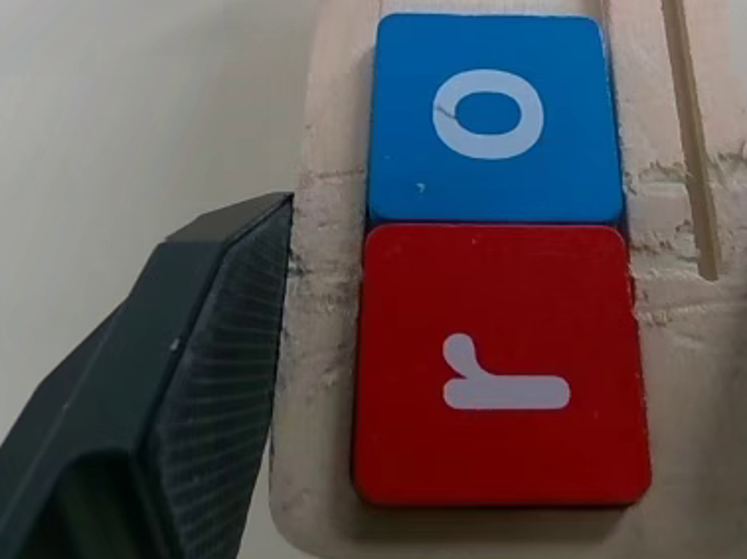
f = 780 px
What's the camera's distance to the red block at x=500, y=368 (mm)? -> 83 millimeters.
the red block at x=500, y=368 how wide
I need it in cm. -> 3 centimeters.
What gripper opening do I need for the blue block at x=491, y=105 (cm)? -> 3 centimeters.
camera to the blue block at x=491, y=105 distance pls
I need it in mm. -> 100 millimeters.
